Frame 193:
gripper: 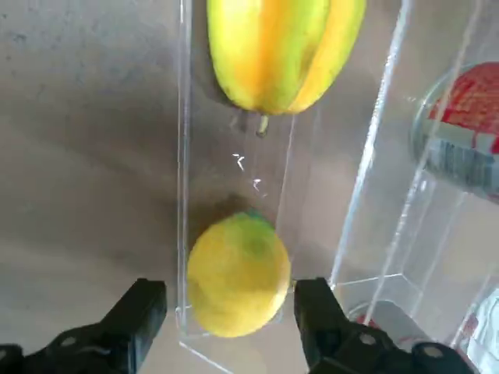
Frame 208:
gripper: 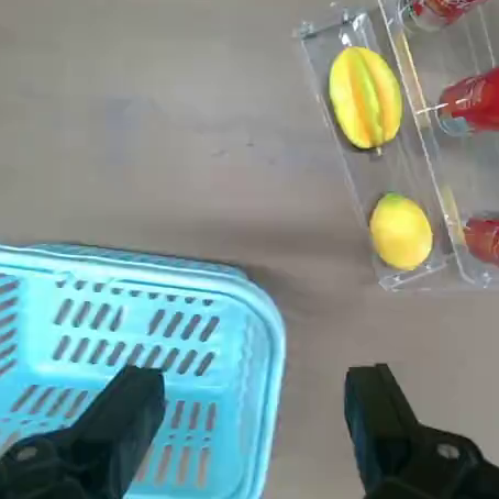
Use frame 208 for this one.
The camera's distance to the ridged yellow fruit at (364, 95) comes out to 0.424 m.
